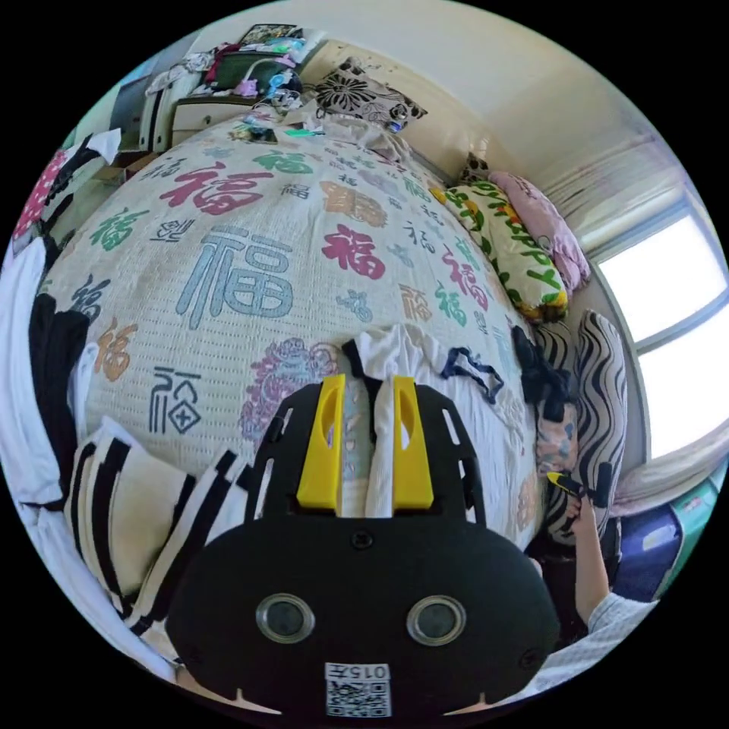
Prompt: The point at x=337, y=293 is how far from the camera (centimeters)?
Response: 36.8 cm

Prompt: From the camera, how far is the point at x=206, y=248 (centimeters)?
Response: 25.3 cm

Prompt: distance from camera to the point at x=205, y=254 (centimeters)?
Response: 25.0 cm

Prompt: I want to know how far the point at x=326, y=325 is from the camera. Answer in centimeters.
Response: 33.5 cm

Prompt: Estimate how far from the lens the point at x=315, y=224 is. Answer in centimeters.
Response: 39.5 cm

